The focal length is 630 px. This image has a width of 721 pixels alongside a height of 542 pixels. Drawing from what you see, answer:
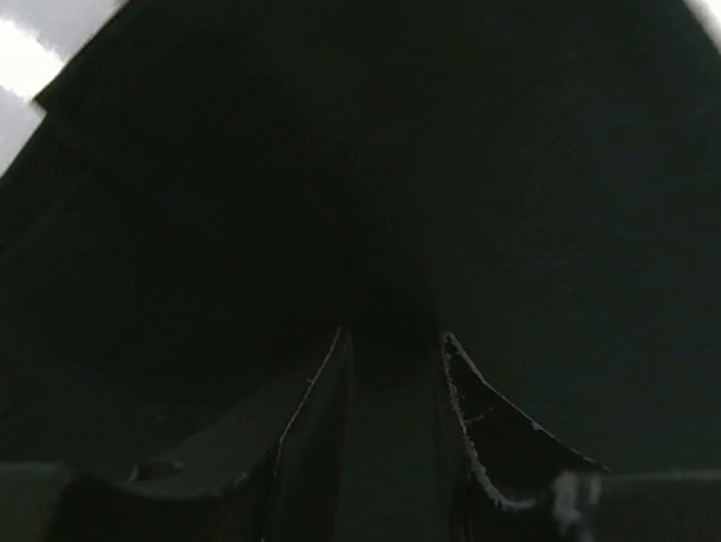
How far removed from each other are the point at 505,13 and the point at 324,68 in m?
0.04

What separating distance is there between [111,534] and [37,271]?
0.10m

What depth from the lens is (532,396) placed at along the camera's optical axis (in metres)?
0.17

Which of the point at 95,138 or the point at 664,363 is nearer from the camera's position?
the point at 95,138

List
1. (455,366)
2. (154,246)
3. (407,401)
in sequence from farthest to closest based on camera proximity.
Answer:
(407,401) > (154,246) > (455,366)

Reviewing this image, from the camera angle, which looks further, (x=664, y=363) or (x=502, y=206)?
(x=664, y=363)

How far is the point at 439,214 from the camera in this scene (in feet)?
0.46

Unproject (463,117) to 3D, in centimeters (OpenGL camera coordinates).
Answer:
(2.2, 3.3, -13.0)

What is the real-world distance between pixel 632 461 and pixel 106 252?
15.8cm

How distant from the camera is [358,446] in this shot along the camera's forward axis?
170mm

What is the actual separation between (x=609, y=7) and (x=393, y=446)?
121mm

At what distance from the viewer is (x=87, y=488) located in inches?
1.63

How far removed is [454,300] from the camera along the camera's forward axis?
152mm

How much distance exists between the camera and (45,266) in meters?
0.14

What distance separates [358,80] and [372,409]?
8.4 cm

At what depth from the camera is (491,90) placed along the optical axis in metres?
0.13

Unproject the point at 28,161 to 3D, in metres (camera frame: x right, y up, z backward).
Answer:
(-0.065, 0.022, -0.128)

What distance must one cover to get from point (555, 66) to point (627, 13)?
0.060ft

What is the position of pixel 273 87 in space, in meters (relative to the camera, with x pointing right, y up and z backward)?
(-0.017, 0.036, -0.124)

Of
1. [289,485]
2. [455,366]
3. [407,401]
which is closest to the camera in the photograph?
[289,485]

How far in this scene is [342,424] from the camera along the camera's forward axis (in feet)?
0.47

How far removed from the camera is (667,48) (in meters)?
0.13

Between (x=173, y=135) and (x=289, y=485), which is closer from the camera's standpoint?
(x=289, y=485)
